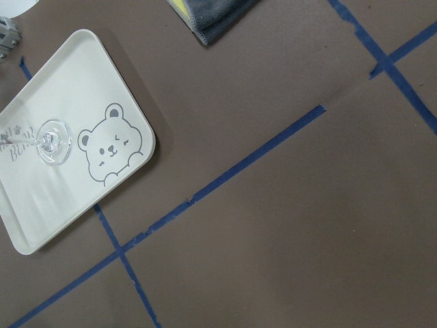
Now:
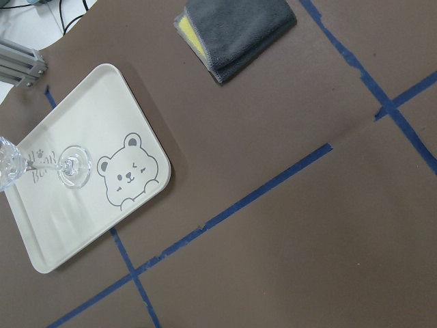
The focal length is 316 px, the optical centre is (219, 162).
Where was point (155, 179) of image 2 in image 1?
[139, 151]
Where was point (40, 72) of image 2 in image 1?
[14, 42]
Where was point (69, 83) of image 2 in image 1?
[45, 52]
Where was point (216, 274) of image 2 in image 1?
[206, 247]
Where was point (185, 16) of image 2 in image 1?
out of view
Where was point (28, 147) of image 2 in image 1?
[4, 124]
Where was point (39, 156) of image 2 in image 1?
[17, 132]
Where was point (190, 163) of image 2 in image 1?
[176, 133]
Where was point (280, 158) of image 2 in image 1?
[271, 123]
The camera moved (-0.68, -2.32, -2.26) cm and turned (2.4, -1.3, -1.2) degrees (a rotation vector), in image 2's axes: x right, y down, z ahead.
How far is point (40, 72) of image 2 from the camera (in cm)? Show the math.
Match in image 1: (14, 42)
Lens distortion: small
With the camera's turn undone = (14, 42) rotated by (-2.4, 1.3, 1.2) degrees = (29, 54)
Parallax in y = 54 - 72 = -18 px
Pixels from centre = 54 - 162 = -108 px
Depth = (focal length * move down - pixels from centre * move ahead) / parallax = (316 * (-2.32) - (-108) * (-2.26)) / (-18) = (-733.12 - 244.08) / (-18) = -977.2 / (-18) = 54.3 cm
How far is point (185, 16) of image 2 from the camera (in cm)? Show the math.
Match in image 1: out of view, so can't triangulate
Depth ≈ 43.5 cm
